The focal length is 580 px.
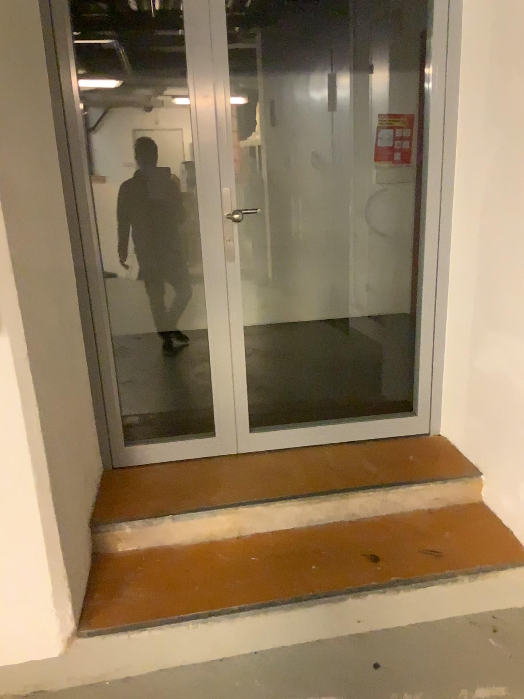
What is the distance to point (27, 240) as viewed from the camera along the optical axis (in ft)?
5.18

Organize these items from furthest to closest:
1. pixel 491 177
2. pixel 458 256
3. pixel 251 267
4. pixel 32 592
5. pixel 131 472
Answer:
pixel 251 267
pixel 131 472
pixel 458 256
pixel 491 177
pixel 32 592

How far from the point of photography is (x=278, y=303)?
4.71 m

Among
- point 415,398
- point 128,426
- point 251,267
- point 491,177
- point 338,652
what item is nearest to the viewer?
point 338,652

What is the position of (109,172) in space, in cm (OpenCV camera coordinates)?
(-60, -67, 227)

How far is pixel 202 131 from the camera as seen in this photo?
85.0 inches

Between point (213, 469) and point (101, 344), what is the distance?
71 centimetres

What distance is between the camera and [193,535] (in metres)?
2.17

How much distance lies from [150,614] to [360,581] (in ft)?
2.28

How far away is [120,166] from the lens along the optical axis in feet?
7.51

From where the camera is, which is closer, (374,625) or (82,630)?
(82,630)

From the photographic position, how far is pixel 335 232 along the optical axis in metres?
4.60

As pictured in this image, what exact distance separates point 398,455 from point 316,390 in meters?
0.82

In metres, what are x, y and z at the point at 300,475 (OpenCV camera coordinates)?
(0.16, 0.55, 2.39)

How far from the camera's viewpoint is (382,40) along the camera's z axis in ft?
14.0

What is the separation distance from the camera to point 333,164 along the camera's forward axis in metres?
4.45

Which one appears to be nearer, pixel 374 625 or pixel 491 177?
pixel 374 625

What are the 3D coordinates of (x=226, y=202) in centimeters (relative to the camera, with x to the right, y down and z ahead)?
(-13, -54, 225)

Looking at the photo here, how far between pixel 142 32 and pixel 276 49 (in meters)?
0.94

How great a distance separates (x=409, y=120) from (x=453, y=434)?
289 cm

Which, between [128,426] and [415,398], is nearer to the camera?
[415,398]

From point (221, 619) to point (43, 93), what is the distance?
1836mm

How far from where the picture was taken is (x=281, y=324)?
15.6ft
